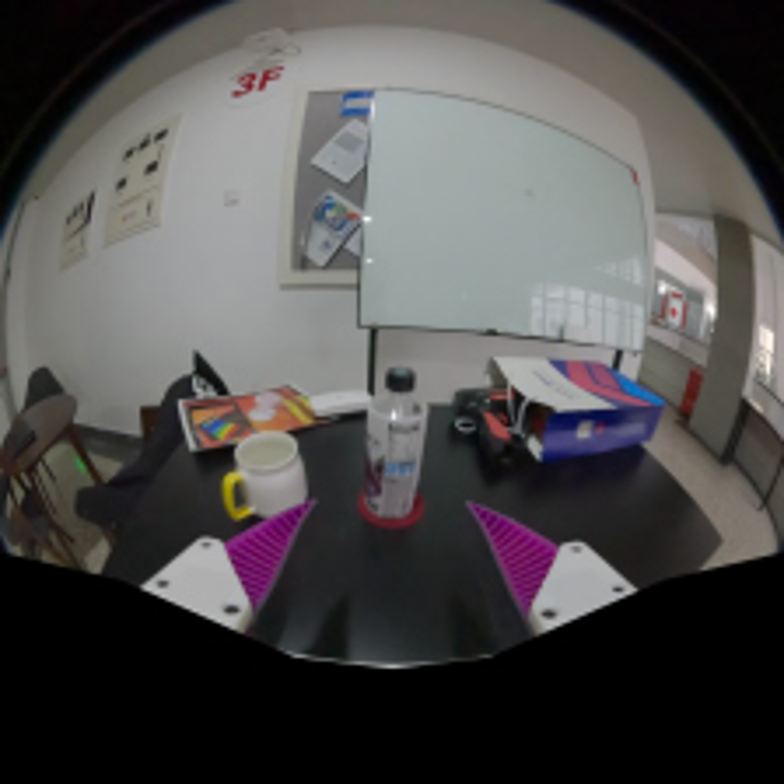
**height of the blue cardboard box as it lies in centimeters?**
10.9cm

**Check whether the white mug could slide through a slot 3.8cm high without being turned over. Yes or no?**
No

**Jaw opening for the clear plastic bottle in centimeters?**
5.6cm

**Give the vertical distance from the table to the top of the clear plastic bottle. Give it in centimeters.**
19.1cm

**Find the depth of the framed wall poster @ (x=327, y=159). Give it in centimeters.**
99.4cm

